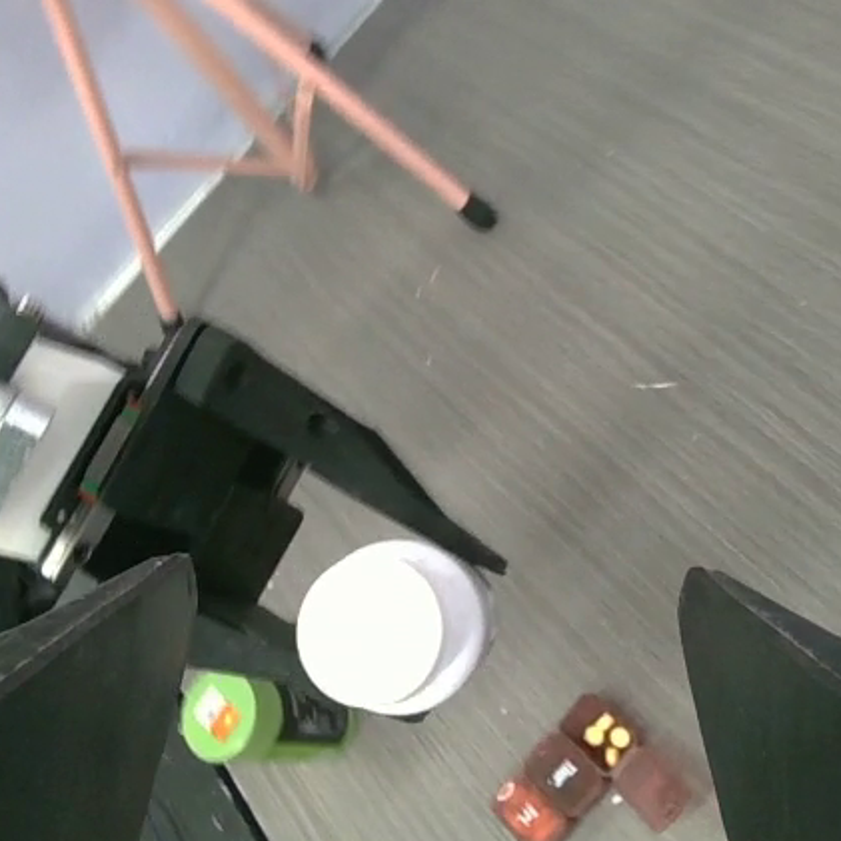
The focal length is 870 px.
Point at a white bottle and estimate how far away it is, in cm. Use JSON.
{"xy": [396, 608], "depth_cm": 22.1}
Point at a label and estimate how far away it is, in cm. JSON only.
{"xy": [314, 718], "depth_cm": 50.6}
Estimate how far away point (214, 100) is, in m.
0.778
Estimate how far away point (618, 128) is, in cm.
59.0
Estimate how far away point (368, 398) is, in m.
0.614
